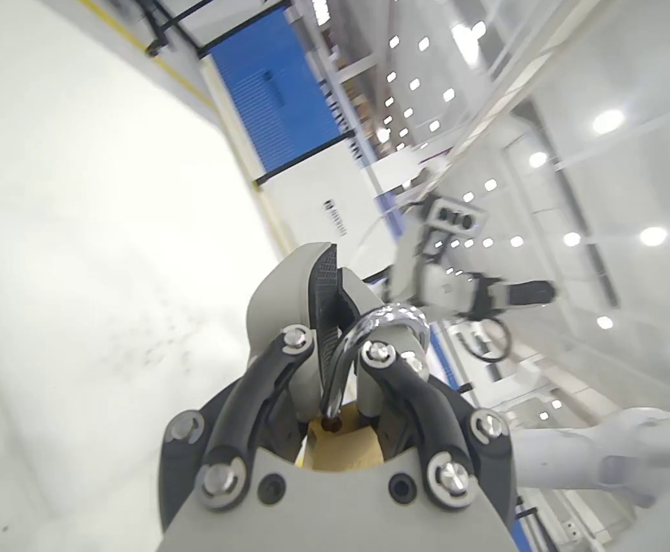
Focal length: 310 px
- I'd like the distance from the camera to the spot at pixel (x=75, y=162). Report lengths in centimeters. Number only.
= 27.7
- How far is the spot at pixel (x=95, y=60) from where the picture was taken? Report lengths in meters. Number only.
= 0.355
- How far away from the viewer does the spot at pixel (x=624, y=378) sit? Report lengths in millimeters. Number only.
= 4700
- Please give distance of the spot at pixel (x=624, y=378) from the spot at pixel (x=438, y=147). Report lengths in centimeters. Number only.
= 515.8
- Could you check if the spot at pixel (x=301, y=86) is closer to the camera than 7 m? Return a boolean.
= true
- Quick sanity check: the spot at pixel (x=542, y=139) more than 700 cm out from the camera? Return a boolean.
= false
